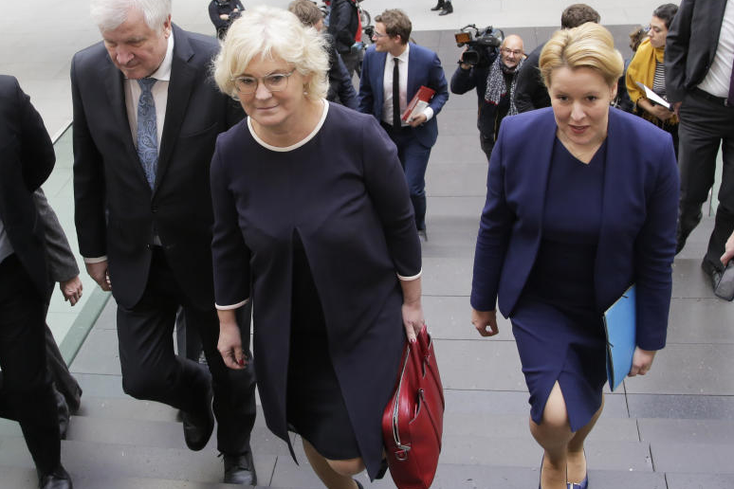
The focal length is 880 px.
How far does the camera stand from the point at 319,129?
8.70ft

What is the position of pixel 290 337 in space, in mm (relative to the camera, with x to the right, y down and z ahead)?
(-246, 301, 2841)

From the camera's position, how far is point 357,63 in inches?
343

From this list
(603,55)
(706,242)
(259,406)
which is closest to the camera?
(603,55)

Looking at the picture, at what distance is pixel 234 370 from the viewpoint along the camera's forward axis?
134 inches

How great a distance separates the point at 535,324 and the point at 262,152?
1097 mm

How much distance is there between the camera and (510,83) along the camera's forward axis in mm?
5731

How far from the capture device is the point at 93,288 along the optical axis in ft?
17.7

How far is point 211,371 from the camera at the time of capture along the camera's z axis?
3427mm

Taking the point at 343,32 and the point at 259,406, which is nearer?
the point at 259,406

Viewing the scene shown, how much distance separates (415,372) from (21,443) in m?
2.17

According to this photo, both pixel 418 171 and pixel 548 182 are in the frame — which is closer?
pixel 548 182

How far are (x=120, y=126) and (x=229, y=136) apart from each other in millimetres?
562

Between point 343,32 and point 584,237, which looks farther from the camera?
point 343,32

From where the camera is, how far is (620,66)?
8.60ft

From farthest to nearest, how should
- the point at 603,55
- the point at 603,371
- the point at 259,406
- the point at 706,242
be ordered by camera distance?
the point at 706,242
the point at 259,406
the point at 603,371
the point at 603,55

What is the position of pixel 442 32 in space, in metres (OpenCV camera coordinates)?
(1.07, -3.01, 12.45)

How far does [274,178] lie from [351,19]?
636 cm

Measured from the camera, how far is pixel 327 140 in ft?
8.68

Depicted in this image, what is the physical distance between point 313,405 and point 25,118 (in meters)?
1.53

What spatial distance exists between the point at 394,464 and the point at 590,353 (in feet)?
2.52

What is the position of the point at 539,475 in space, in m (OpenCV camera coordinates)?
(0.68, 0.92, 3.48)

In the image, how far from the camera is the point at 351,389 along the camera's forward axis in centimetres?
278
